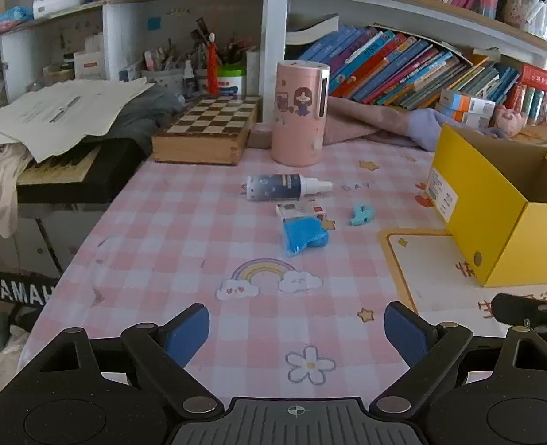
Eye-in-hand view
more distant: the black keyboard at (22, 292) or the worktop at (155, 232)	black keyboard
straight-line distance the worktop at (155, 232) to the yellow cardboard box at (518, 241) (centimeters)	40.8
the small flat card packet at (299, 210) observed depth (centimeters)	39.9
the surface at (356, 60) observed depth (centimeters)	68.4
